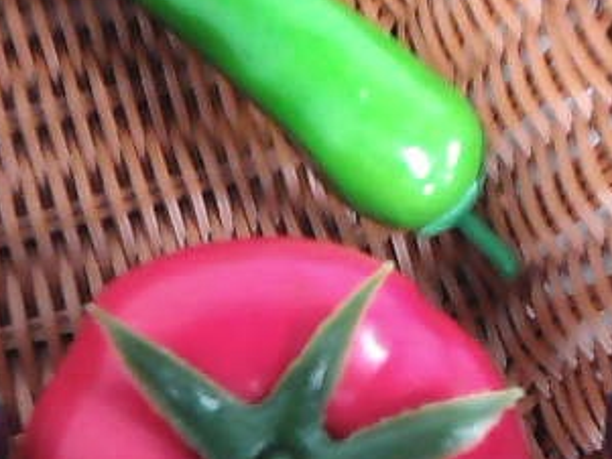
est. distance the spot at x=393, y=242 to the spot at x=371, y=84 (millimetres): 41
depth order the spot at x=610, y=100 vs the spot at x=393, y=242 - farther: spot at x=393, y=242
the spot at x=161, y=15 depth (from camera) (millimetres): 186
